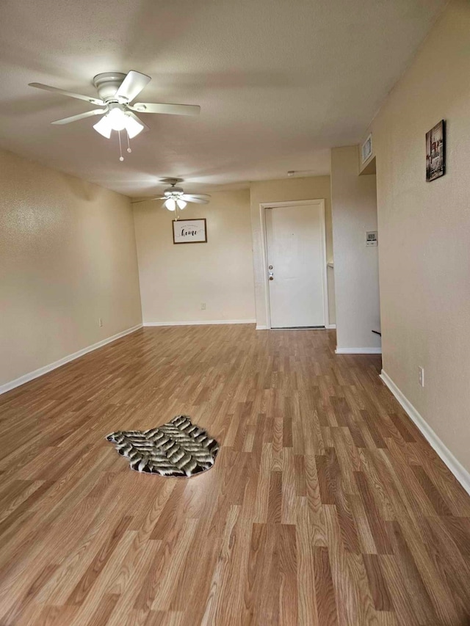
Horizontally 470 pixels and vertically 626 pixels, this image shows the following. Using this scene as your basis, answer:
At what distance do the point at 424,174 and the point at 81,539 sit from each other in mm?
2551

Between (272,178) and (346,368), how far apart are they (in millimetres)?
3242

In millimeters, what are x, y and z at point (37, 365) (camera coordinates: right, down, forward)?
(-2165, 578, 4184)

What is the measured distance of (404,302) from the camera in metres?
2.69

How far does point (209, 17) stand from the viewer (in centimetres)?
184

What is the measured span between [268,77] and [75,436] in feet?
8.98

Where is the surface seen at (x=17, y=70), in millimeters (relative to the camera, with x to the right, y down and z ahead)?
(-1264, -1412, 2229)

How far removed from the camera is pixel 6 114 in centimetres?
283

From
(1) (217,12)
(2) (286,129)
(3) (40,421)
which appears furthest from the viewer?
(2) (286,129)

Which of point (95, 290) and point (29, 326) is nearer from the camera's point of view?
point (29, 326)

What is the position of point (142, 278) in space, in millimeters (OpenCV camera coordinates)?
(-1724, -641, 7098)

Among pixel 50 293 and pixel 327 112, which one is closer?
pixel 327 112

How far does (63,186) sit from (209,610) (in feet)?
15.6

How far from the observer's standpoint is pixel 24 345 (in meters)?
3.99

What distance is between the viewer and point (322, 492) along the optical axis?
6.12 feet

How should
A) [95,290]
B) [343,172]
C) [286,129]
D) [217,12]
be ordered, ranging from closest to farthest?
[217,12] → [286,129] → [343,172] → [95,290]

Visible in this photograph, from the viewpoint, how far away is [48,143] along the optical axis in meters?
3.53

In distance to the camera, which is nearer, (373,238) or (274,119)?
(274,119)

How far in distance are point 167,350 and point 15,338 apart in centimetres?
184

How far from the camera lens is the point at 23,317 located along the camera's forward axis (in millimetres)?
4000

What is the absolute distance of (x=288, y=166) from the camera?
197 inches

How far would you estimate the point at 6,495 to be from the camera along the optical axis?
6.52 feet

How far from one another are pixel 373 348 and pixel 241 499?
3057mm
